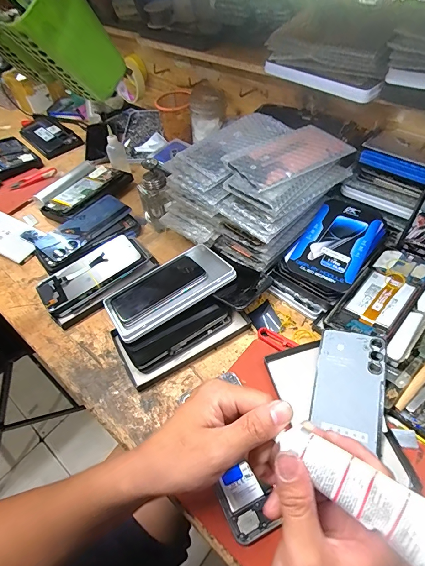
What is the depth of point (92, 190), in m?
0.669
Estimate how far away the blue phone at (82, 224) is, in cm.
59.8
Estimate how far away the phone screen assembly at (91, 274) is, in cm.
52.8
